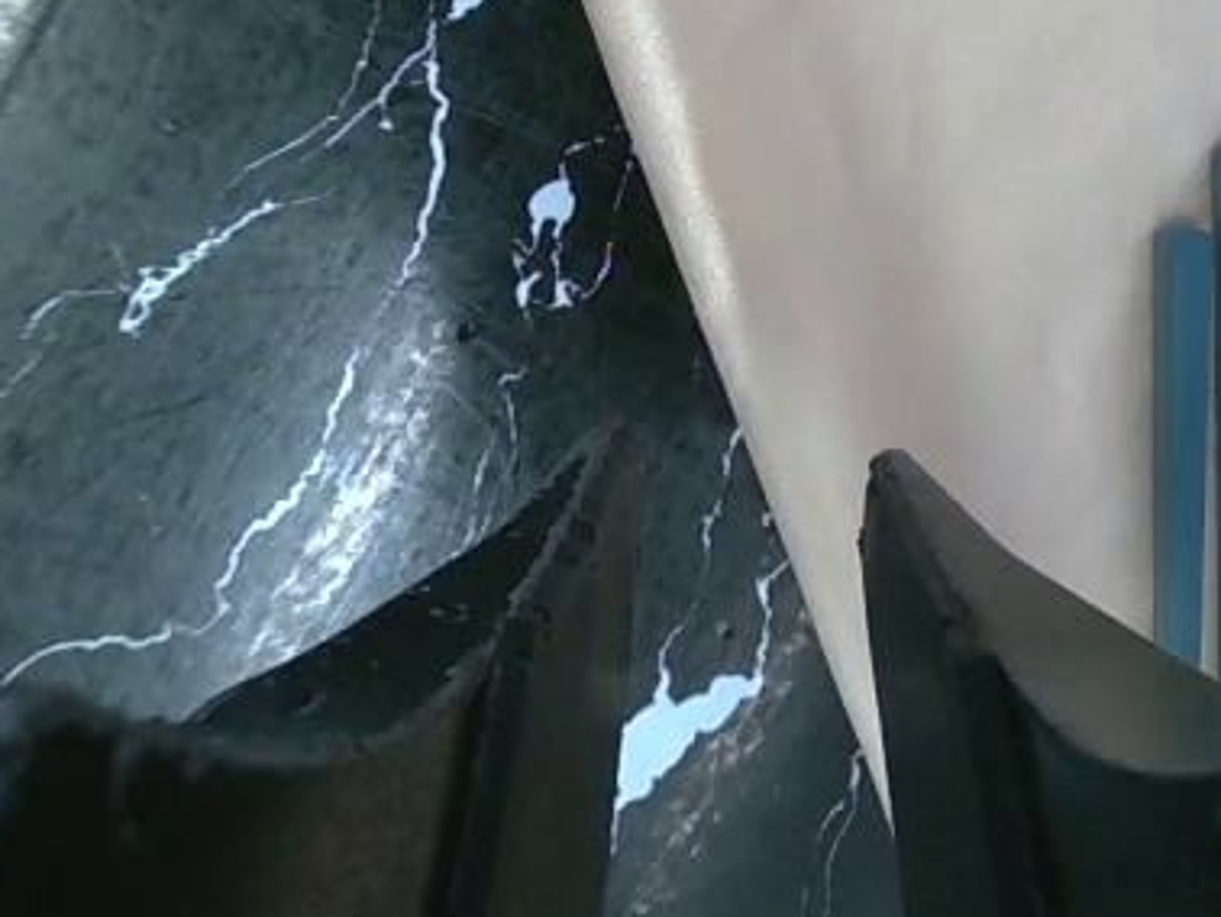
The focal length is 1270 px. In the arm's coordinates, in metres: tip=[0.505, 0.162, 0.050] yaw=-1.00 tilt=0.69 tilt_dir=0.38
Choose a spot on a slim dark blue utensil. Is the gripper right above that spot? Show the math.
Slim dark blue utensil: pixel (1180, 243)
Going straight down, the gripper lands at: (702, 393)
Gap right in the picture ≈ 0.071 m
Gap up in the picture ≈ 0.021 m
Picture right, in the arm's axes = (cos(yaw), sin(yaw)) = (cos(-1.00), sin(-1.00)) = (0.540, -0.841)
Picture up, in the arm's axes = (-sin(yaw), cos(yaw)) = (0.841, 0.540)
Move = gap right * picture right + gap up * picture up = 0.071 * (0.540, -0.841) + 0.021 * (0.841, 0.540) = (0.056, -0.048) m
Target = tip + move = (0.505, 0.162) + (0.056, -0.048) = (0.561, 0.114) m
Distance to move = sqrt(0.056^2 + (-0.048)^2) = 0.074 m
Lined up (within 0.02 m)? 0.074 >= 0.02, so no
